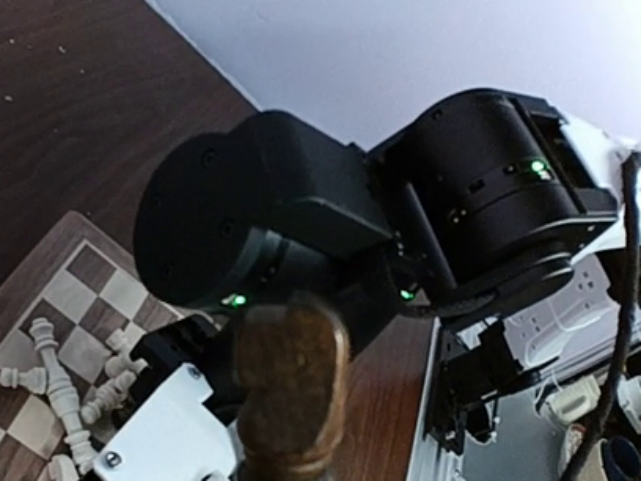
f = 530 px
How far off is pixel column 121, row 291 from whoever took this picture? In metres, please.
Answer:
0.364 metres
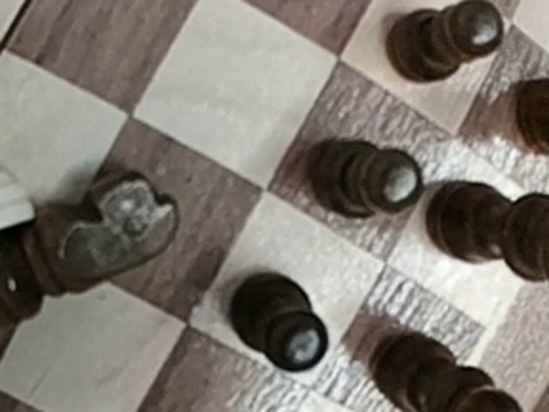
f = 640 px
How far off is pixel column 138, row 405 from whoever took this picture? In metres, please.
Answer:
0.124 metres
